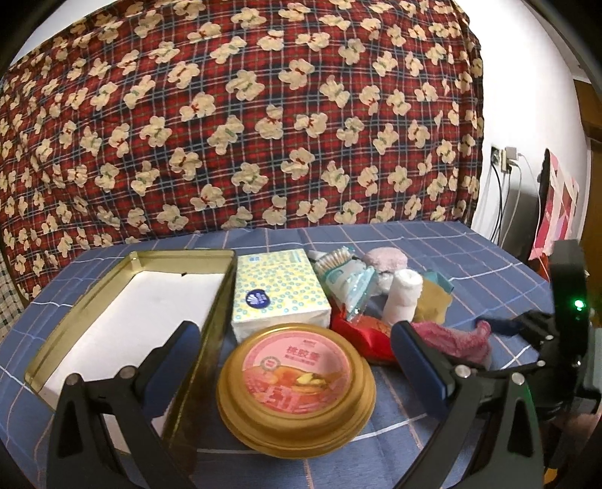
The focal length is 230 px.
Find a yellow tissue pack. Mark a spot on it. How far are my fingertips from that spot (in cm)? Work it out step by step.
Where the fingertips would meet: pixel (294, 317), depth ≈ 13.1 cm
Yellow tissue pack: pixel (277, 289), depth ≈ 22.9 cm
Ahead = object depth − fingertip depth = 22.9 − 13.1 = 9.8 cm
Right of the fingertips ≈ -1.7 cm
Down from the fingertips ≈ -0.3 cm
Total distance = √(ahead² + right² + down²) = √(9.8² + (-1.7)² + (-0.3)²) = 10.0 cm
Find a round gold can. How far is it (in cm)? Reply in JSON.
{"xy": [297, 391], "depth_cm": 12.9}
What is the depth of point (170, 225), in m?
0.484
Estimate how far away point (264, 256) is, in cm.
29.3
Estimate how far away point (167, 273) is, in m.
0.337
